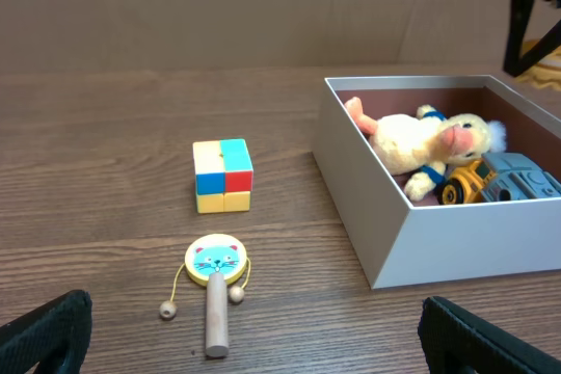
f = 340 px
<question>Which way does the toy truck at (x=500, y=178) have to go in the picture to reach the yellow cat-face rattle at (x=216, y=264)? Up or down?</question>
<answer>down</answer>
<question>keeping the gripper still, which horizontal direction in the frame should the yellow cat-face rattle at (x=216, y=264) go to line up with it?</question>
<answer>right</answer>
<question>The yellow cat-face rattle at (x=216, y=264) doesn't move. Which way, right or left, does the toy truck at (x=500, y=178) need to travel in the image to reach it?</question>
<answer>left</answer>
